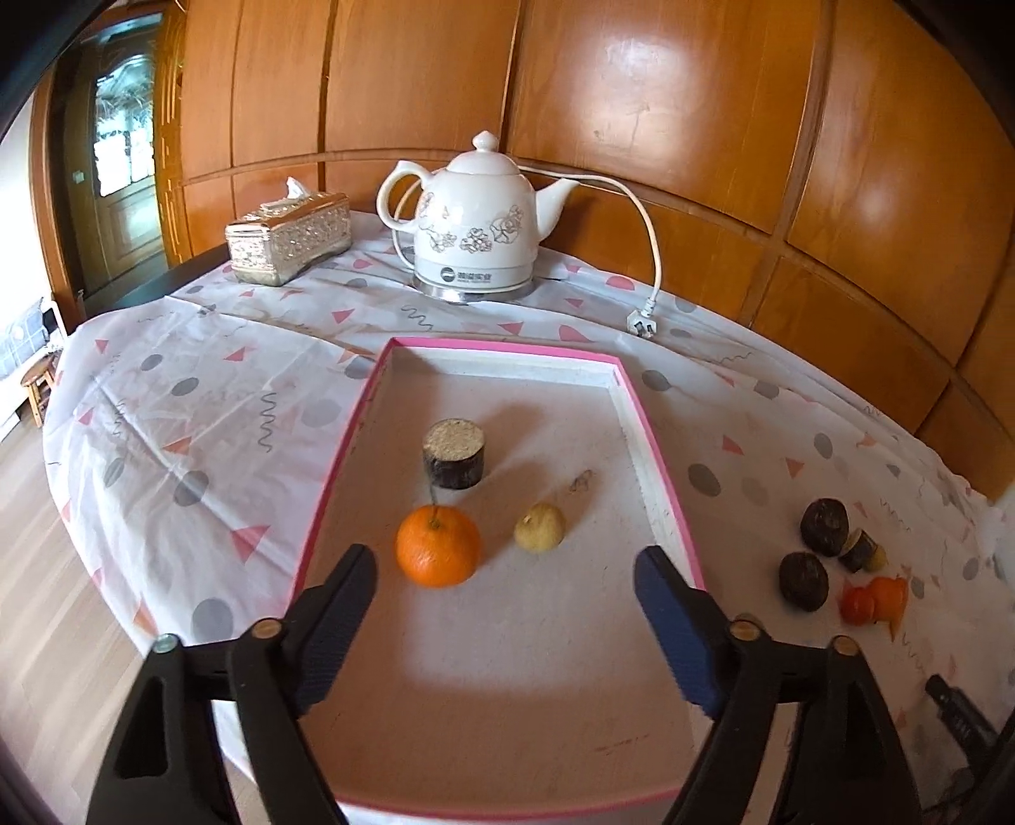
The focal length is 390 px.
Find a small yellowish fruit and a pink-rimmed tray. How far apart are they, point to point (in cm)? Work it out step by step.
Small yellowish fruit: pixel (539, 527), depth ≈ 19.2 cm
Pink-rimmed tray: pixel (660, 489), depth ≈ 21.9 cm
Difference across the image ≈ 7.7 cm
Depth difference = 21.9 - 19.2 = 2.7 cm
Total distance = √(difference across the image² + depth difference²) = √(7.7² + 2.7²) = 8.2 cm
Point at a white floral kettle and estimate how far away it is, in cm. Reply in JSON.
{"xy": [473, 222], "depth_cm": 35.7}
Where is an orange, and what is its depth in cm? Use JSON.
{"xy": [438, 544], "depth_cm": 16.4}
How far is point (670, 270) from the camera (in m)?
0.448
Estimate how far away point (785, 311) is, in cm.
40.0
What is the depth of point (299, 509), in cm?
20.5
